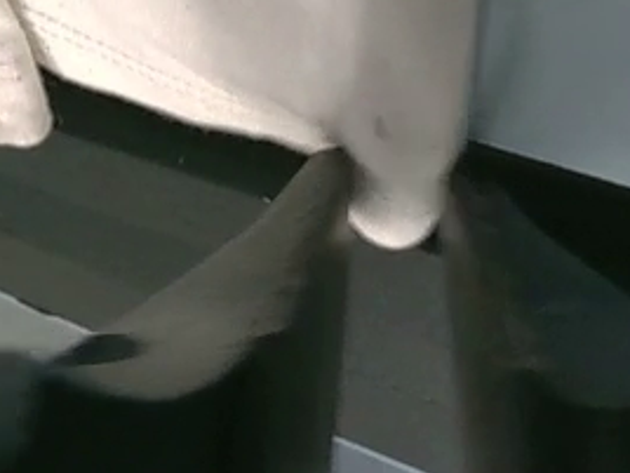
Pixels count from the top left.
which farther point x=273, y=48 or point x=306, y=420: Point x=273, y=48.
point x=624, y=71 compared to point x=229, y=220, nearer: Point x=624, y=71.
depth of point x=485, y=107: 0.124m.
